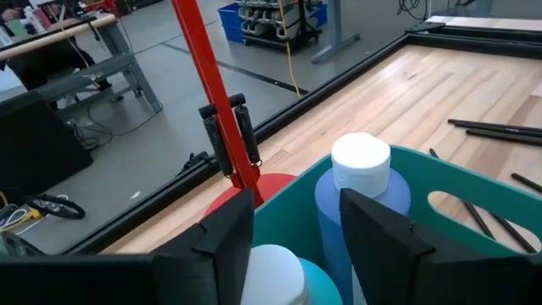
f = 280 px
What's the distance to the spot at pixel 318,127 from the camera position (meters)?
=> Roughly 0.432 m from the viewpoint.
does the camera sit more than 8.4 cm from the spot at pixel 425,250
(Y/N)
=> N
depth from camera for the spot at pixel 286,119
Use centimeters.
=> Estimated at 45.5 cm.
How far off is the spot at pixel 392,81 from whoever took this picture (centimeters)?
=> The camera is 49.3 cm from the spot at pixel 392,81.
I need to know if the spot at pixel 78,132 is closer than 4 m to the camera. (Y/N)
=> Y
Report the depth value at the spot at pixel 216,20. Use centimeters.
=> It's roughly 444.6 cm from the lens.
